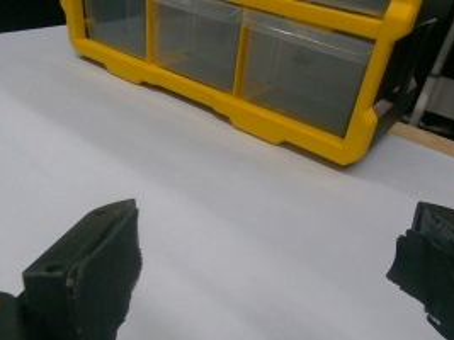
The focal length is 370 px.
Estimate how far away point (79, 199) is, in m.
0.26
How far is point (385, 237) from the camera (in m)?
0.26
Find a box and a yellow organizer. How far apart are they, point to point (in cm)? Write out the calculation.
Box: pixel (306, 62), depth: about 30.6 cm
Yellow organizer: pixel (279, 62), depth: about 32.2 cm
Offset in the image plane: about 2.2 cm
Depth offset = 32.2 - 30.6 = 1.6 cm
Straight-line distance = sqrt(offset in the image plane^2 + depth offset^2) = sqrt(2.2^2 + 1.6^2) = 2.7 cm
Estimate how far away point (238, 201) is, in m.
0.27
